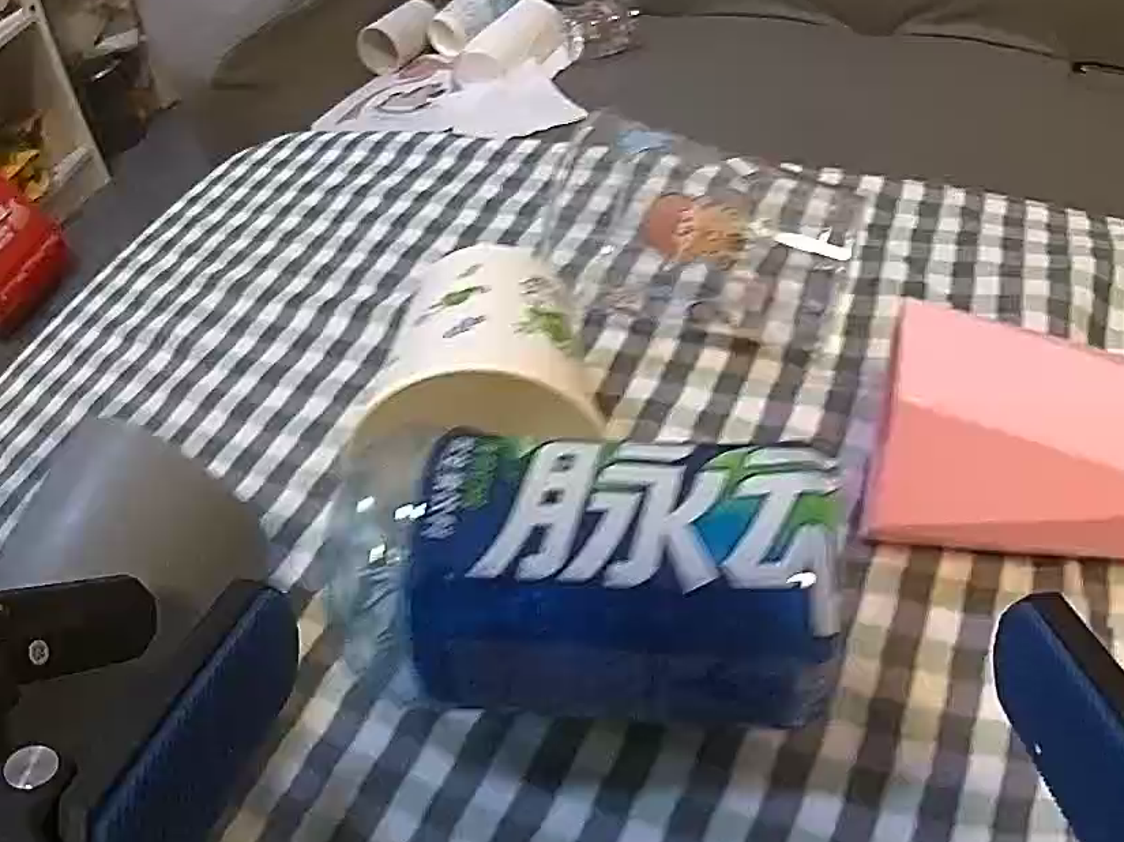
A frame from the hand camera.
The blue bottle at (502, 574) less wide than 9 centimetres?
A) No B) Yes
B
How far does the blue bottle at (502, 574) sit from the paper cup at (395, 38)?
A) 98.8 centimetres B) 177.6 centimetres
A
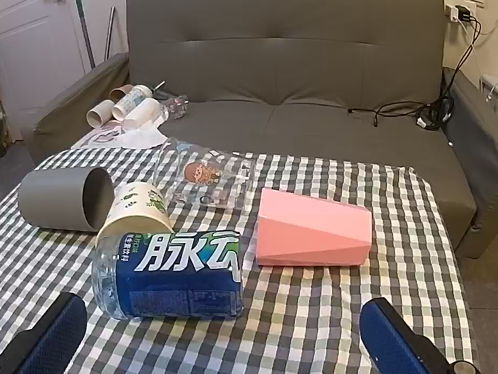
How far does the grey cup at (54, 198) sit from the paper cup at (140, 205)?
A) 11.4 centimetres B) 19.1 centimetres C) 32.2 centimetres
A
